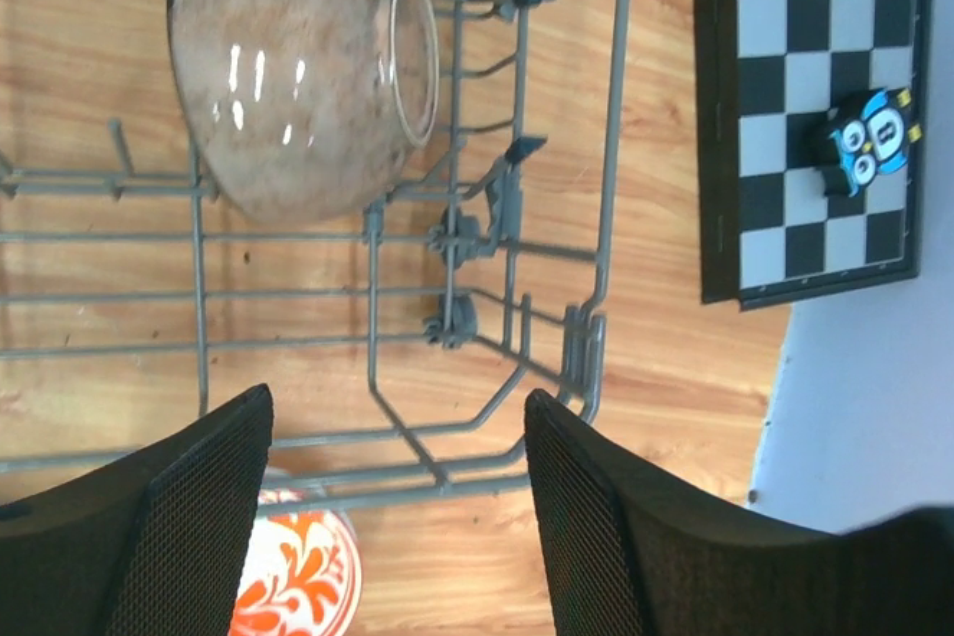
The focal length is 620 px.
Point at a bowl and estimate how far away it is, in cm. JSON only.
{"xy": [302, 53], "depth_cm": 20.1}
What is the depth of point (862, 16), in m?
0.393
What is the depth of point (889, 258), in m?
0.434
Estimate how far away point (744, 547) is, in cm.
4.9
